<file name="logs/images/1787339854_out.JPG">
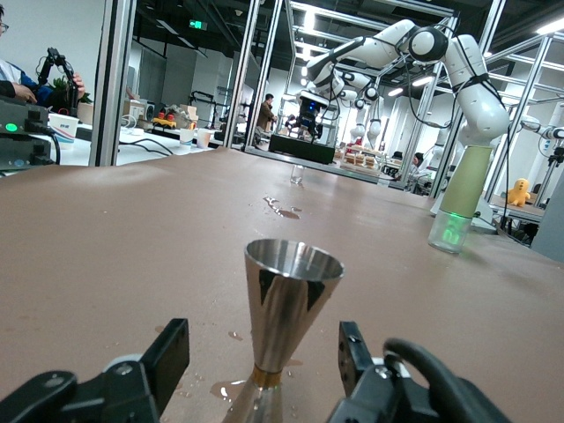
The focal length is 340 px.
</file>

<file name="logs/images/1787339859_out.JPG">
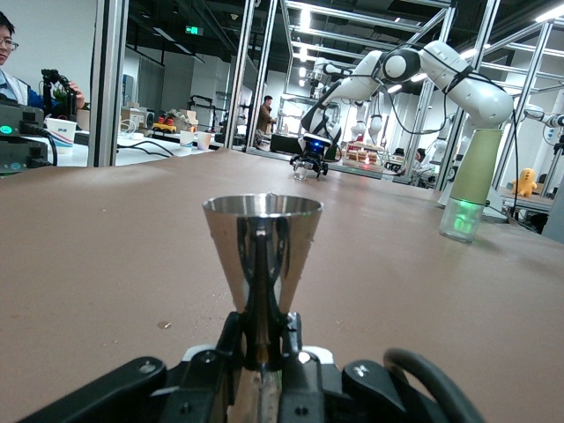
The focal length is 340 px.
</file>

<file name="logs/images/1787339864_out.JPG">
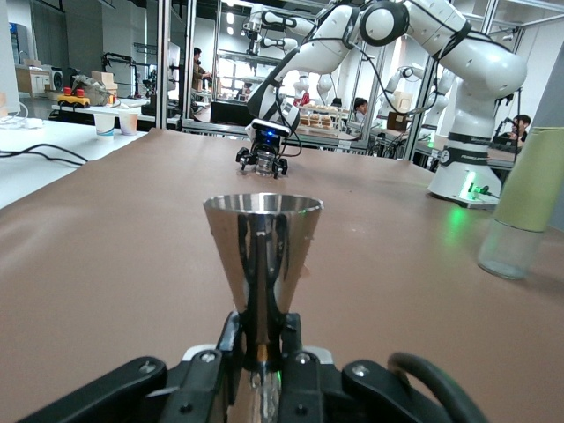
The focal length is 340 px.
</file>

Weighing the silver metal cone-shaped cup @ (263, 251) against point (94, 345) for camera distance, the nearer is the silver metal cone-shaped cup @ (263, 251).
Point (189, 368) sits 113 mm from the camera.
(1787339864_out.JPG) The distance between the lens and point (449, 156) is 978 mm.
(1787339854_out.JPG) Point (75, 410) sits 101 mm from the camera.
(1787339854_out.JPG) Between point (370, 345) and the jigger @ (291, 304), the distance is 210 mm.
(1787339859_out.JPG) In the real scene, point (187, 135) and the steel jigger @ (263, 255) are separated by 1561 mm, point to point.
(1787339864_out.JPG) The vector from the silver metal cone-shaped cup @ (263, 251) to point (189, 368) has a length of 46 mm.
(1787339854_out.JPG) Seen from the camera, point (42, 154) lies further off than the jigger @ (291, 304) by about 524 mm.
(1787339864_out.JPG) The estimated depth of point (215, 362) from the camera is 116 mm.
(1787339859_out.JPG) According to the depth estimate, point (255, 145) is 2497 mm from the camera.
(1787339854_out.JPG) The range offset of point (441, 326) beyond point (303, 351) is 102 mm.
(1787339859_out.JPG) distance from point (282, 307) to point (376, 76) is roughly 1215 mm
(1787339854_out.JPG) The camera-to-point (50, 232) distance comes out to 391 mm.
